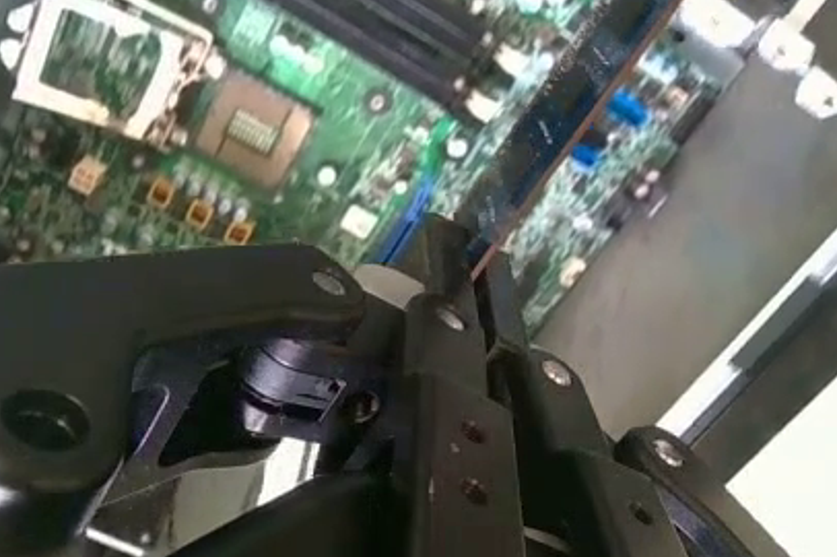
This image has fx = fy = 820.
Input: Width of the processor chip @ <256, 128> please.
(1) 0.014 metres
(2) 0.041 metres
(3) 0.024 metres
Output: 2
